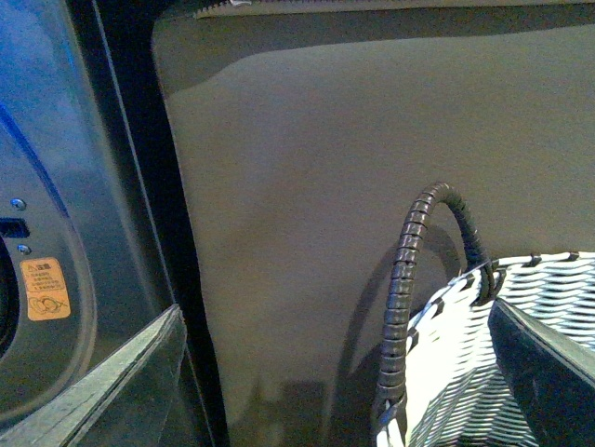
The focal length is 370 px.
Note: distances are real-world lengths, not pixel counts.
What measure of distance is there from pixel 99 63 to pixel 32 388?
1.029 ft

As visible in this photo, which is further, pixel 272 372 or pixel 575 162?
pixel 272 372

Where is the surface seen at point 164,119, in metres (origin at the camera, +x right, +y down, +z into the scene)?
(-0.095, -0.077, 0.262)

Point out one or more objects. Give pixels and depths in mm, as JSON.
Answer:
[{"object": "white woven basket", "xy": [465, 373], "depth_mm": 333}]

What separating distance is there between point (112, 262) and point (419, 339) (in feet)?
0.735

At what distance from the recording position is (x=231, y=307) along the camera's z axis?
32.1 cm

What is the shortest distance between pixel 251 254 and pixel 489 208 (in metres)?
0.185

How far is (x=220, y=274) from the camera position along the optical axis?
11.99 inches

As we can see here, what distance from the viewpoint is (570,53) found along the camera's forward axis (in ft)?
0.743

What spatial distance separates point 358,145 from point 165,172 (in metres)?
0.143

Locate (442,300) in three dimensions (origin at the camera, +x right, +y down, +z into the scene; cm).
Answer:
(9.2, 4.6, 23.5)

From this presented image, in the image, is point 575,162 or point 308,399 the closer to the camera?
point 575,162

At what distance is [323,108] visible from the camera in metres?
0.239

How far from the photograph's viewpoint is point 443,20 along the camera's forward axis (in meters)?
0.217

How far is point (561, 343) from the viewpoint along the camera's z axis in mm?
80

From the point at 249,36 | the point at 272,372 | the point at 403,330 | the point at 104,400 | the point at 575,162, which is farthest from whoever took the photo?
the point at 272,372

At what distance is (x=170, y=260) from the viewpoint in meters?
0.306

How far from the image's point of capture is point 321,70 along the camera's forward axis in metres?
0.228
